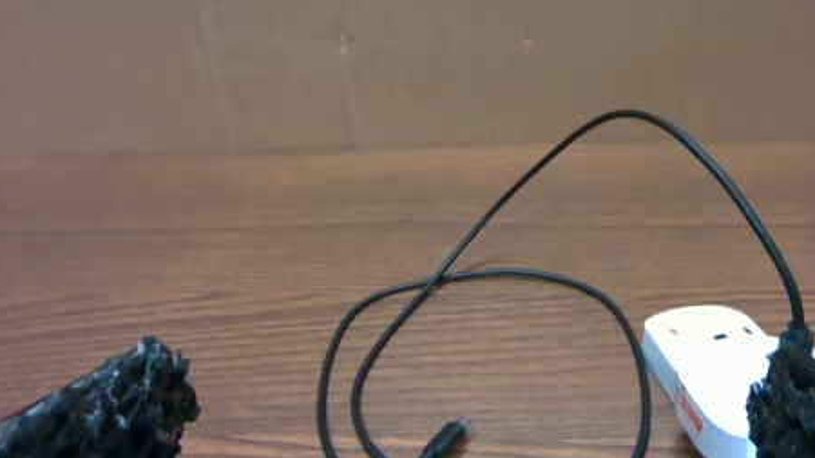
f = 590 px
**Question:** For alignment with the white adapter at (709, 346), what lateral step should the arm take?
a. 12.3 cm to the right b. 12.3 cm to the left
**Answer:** a

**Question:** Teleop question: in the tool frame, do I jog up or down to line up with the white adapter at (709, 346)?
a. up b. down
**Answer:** b

